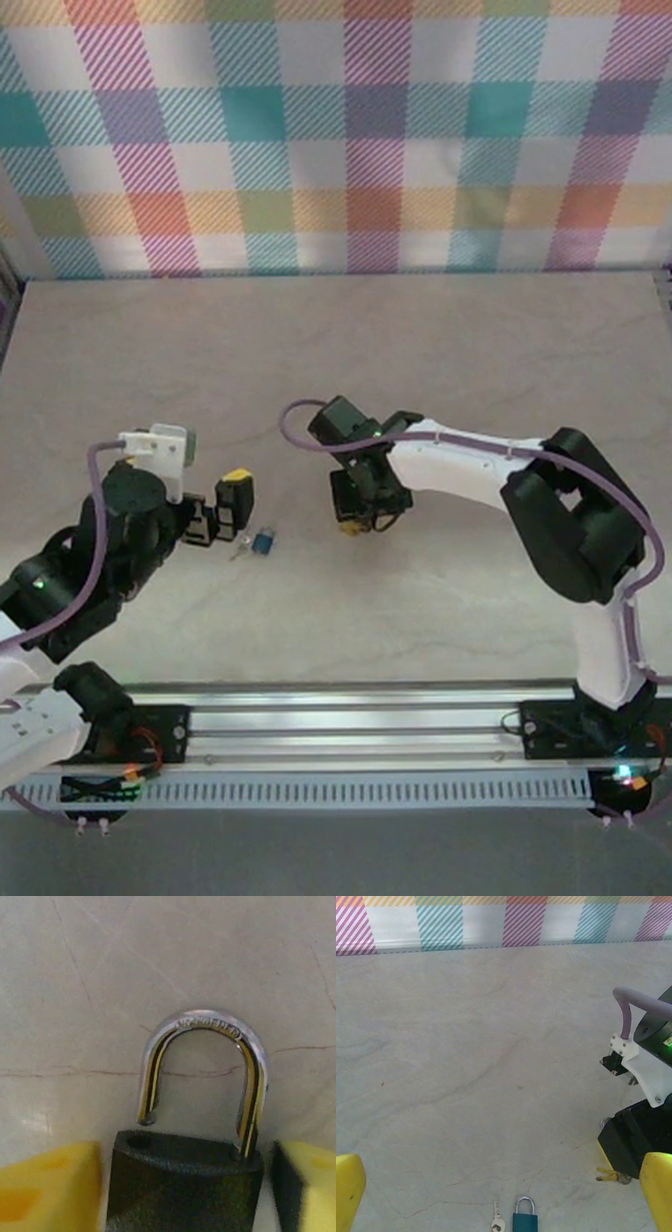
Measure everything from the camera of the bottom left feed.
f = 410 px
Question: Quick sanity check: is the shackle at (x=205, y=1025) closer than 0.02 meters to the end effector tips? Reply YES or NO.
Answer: NO.

